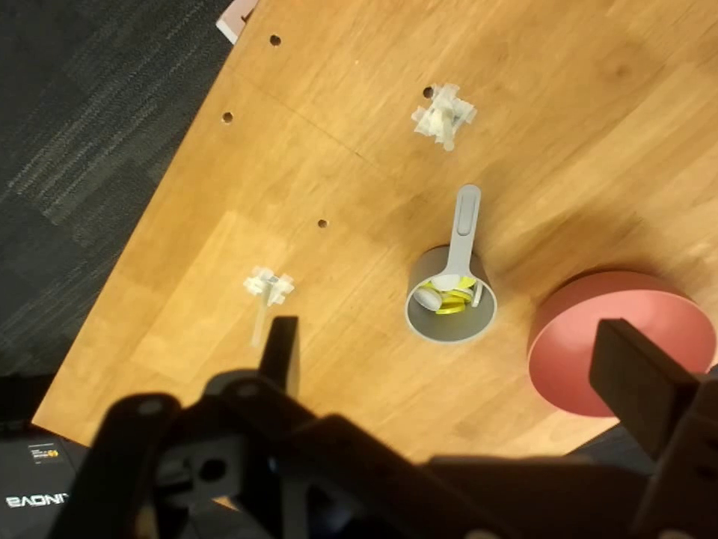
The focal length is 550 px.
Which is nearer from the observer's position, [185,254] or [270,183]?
[270,183]

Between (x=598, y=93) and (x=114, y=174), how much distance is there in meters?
1.20

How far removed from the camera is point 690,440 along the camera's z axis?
9.4 cm

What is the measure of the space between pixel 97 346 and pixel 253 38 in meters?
0.42

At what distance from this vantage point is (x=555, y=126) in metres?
0.47

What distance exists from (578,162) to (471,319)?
0.17 meters

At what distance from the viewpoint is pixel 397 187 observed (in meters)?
0.51

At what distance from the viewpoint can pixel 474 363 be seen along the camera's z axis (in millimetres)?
638

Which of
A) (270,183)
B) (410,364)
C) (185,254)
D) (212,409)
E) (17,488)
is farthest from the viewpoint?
(17,488)

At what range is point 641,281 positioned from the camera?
50.2 cm

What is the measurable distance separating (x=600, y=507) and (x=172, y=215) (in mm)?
519

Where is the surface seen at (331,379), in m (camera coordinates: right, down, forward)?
(-0.034, 0.134, 0.669)

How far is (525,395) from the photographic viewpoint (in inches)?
26.15

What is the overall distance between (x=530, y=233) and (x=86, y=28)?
3.547 feet

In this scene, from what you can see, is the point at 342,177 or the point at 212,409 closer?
the point at 212,409

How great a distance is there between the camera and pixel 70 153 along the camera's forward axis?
1.32m

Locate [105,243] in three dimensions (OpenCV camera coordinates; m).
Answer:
(-0.689, -0.070, 1.471)

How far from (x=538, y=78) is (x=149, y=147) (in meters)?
1.07

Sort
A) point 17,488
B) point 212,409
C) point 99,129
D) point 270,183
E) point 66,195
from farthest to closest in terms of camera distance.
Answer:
point 17,488 → point 66,195 → point 99,129 → point 270,183 → point 212,409

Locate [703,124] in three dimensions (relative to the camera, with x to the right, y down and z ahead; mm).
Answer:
(284, -119, 463)

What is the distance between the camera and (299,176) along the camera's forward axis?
0.51 meters

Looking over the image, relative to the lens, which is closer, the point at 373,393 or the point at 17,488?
the point at 373,393

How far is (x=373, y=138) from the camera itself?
1.594ft
